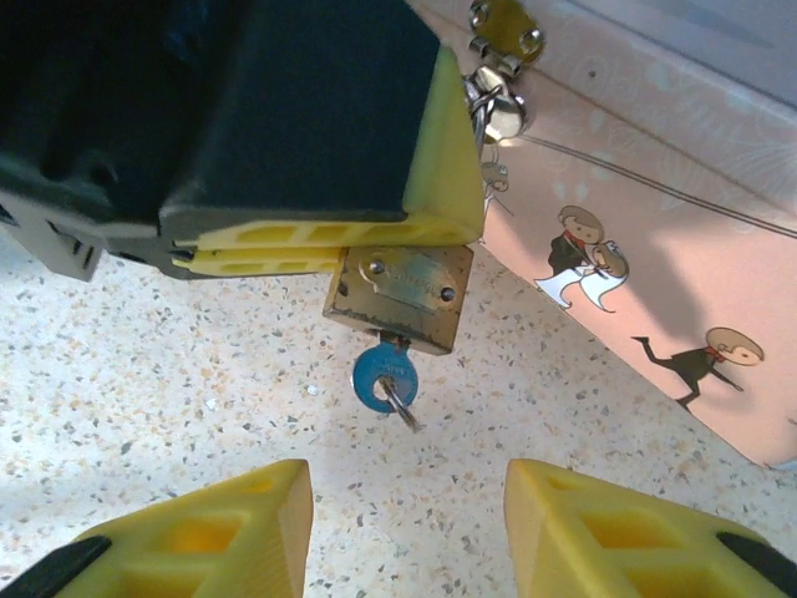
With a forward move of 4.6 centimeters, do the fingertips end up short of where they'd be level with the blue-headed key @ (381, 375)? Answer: no
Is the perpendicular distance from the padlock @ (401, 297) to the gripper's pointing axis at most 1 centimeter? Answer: no
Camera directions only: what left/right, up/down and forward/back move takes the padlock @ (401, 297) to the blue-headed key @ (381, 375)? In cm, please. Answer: left: 0.4, down: 1.7, forward: 0.4
